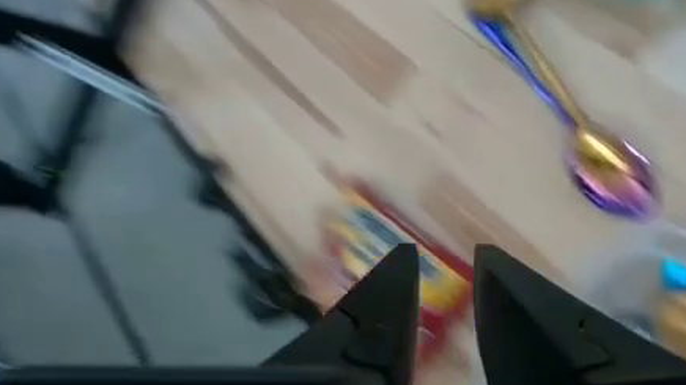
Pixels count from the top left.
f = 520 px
how far do I still have to push forward to be even with the spoon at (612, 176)
Tell me briefly.
Approx. 21.7 cm.

need to line the fingers up with the spoon, which way, left or right? Tell me briefly.
I'd say right.

